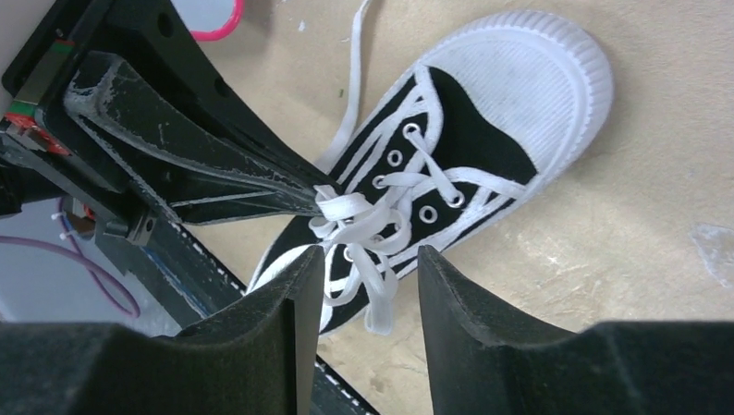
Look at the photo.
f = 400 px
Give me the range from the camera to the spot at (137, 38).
134 mm
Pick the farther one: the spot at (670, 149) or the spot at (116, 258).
the spot at (116, 258)
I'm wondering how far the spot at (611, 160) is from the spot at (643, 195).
23 mm
